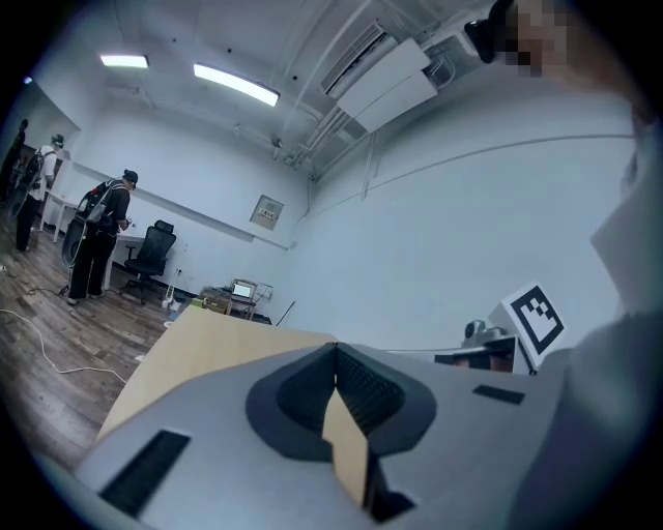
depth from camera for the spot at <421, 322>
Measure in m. Roughly 0.681 meters.
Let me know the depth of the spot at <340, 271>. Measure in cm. About 139.7 centimeters from the camera.
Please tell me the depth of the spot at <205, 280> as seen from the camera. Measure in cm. It's roughly 229.2 centimeters from the lens.
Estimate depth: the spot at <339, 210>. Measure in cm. The depth is 182.7 centimeters.
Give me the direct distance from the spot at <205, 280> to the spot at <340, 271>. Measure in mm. About 2445 millimeters apart.
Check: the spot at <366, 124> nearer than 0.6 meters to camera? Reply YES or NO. NO
